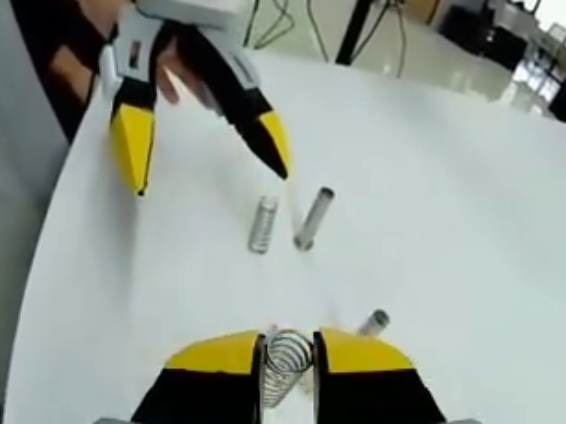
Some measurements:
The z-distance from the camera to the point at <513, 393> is 25.2 cm.
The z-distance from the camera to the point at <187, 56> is 26.4 cm.
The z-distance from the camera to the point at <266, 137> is 24.4 cm.
